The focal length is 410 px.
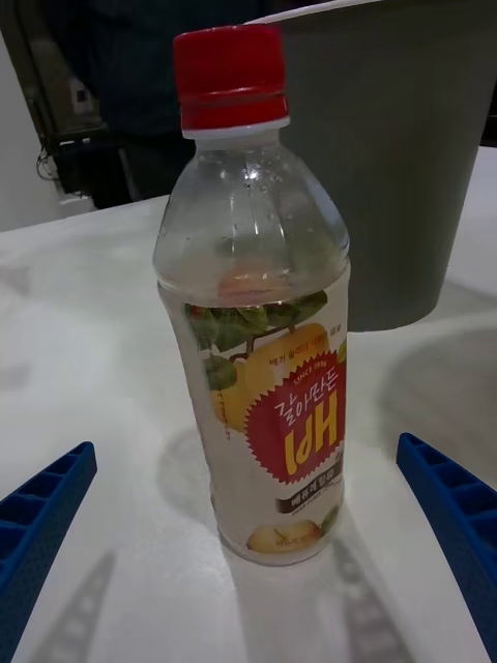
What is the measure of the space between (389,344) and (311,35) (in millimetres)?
225

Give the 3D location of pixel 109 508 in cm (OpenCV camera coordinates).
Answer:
(-7.7, 9.9, 23.1)

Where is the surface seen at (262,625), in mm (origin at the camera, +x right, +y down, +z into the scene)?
(8, 125, 173)

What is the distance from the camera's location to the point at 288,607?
0.18m

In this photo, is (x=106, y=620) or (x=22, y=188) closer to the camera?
(x=106, y=620)

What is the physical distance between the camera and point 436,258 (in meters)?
0.33

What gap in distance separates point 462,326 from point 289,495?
10.22 inches

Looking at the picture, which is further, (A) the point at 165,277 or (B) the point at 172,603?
(B) the point at 172,603

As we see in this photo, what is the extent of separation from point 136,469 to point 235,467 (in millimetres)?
117

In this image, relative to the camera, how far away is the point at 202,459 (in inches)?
10.02

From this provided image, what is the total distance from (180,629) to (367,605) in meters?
0.08

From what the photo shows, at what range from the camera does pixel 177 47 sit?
105 mm

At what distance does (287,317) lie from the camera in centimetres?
12.2

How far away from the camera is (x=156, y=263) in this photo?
0.13m

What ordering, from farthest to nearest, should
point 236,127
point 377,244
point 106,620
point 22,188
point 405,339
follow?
point 22,188 → point 405,339 → point 377,244 → point 106,620 → point 236,127

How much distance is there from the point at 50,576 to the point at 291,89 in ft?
1.02

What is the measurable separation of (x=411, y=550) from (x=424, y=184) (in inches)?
9.12

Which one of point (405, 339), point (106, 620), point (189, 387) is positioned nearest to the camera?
point (189, 387)

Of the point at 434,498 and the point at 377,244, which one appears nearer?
the point at 434,498

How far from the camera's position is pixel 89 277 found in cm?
53.3

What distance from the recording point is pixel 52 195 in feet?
9.71

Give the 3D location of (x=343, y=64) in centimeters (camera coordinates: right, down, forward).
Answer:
(5.9, -16.0, 23.8)

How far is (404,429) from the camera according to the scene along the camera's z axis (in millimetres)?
258
